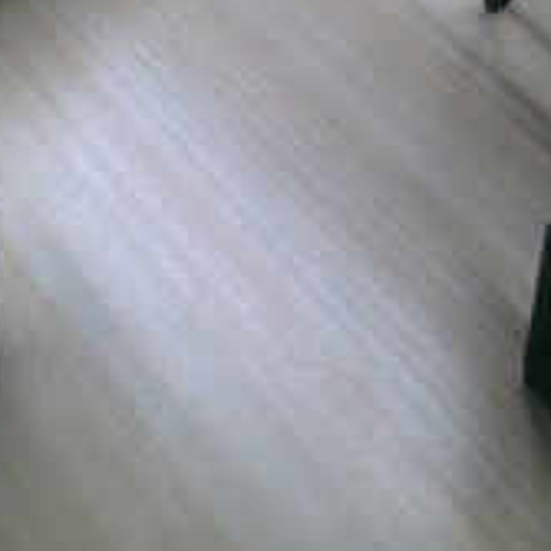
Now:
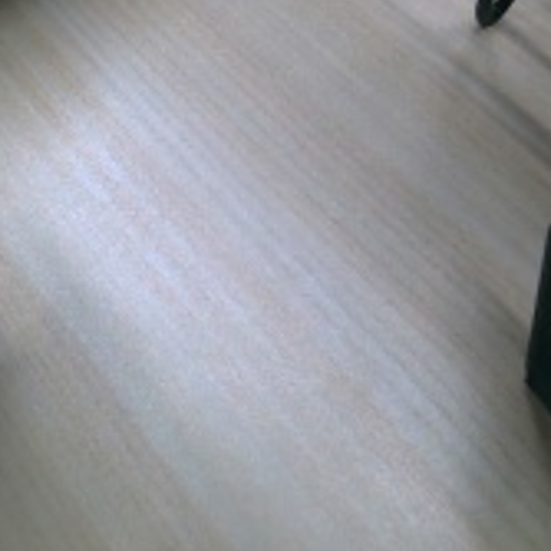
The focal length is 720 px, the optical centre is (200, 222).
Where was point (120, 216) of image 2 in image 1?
[122, 206]
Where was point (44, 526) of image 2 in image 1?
[48, 517]
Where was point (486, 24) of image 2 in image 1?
[494, 9]
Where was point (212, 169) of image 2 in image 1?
[215, 159]
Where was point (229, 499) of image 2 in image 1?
[230, 492]
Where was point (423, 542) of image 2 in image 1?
[422, 535]
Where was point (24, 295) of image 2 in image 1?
[26, 286]
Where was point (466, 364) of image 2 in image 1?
[467, 357]
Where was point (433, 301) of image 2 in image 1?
[435, 294]
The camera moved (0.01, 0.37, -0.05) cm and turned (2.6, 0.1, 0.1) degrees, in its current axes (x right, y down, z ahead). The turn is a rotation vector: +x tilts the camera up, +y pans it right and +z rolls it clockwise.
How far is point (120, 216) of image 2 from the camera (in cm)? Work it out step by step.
Match in image 1: (122, 206)
Lens distortion: small
With the camera's turn undone = (122, 206) rotated by (-2.6, -0.1, -0.1) degrees = (121, 239)
Disparity in y = 239 − 216 = 23 px
Pixels from centre = 239 − 222 = 17 px
Depth = (focal length × move down − pixels from centre × move ahead) ÷ disparity = (720 × 0.37 − 17 × (-0.05)) ÷ 23 = (266.4 − (-0.85)) ÷ 23 = 267.25 ÷ 23 = 11.6 cm
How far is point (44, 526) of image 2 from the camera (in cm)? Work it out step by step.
Match in image 1: (48, 517)
Lens distortion: small
With the camera's turn undone = (48, 517) rotated by (-2.6, -0.1, -0.1) degrees = (44, 556)
Disparity in y = 556 − 526 = 30 px
Pixels from centre = 556 − 222 = 334 px
Depth = (focal length × move down − pixels from centre × move ahead) ÷ disparity = (720 × 0.37 − 334 × (-0.05)) ÷ 30 = (266.4 − (-16.7)) ÷ 30 = 283.1 ÷ 30 = 9.4 cm
